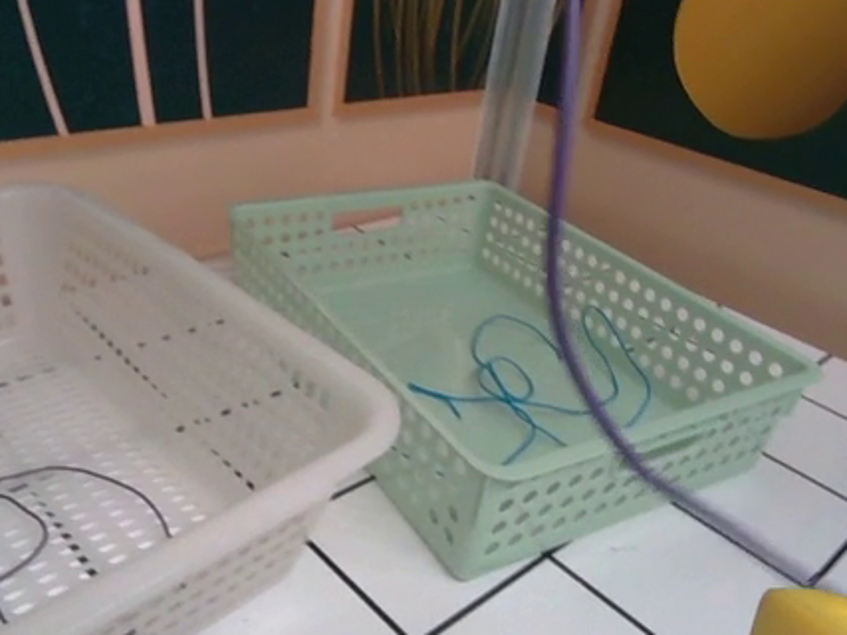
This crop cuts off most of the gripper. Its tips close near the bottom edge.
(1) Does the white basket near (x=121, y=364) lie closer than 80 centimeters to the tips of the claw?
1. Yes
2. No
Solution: 1.
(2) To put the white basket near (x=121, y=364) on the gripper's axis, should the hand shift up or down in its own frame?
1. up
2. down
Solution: 2.
